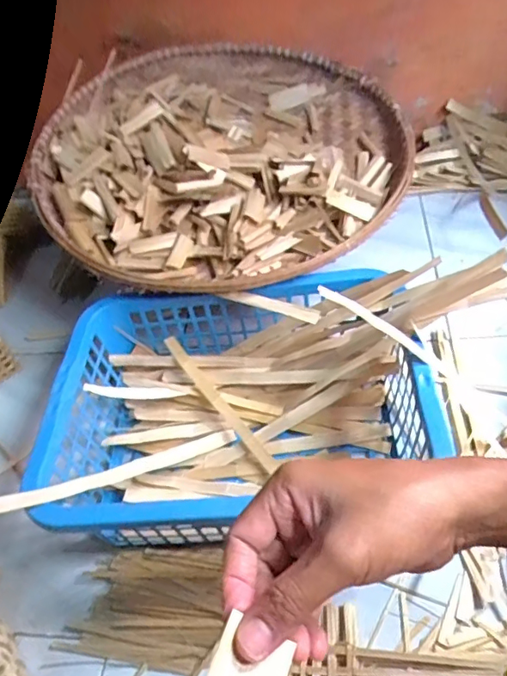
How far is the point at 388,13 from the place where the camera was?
856 millimetres

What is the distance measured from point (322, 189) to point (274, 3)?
638 millimetres

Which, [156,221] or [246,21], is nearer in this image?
[156,221]

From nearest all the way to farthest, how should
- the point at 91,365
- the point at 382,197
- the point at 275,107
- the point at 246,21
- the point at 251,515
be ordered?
the point at 251,515, the point at 91,365, the point at 382,197, the point at 275,107, the point at 246,21

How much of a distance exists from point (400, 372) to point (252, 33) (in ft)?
3.443

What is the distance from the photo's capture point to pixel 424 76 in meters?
1.020

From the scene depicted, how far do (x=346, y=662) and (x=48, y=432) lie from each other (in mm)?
375

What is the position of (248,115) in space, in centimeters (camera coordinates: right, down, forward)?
(-0.8, -39.0, 90.1)

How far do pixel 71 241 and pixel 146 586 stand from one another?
1.429 feet

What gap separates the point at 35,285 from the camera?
2.874 feet

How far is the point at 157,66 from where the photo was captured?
935 millimetres

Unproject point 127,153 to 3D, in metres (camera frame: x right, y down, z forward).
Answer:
(-0.187, -0.274, 0.761)

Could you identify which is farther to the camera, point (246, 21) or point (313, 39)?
point (246, 21)

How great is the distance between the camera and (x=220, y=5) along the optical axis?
124.5cm

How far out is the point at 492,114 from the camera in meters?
0.969

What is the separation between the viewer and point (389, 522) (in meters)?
0.243

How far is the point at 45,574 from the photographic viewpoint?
1.903 ft

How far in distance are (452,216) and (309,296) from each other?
422 mm

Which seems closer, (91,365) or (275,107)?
(91,365)

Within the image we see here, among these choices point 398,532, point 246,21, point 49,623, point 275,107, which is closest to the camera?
point 398,532

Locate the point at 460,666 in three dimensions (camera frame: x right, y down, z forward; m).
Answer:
(0.190, 0.301, 0.470)

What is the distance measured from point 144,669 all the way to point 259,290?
16.60 inches

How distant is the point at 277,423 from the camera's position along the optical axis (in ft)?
2.054
